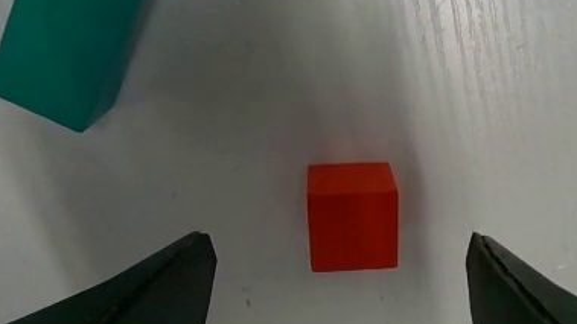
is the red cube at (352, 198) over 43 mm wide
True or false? False.
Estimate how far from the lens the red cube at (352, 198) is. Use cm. Looks like 16.5 cm.
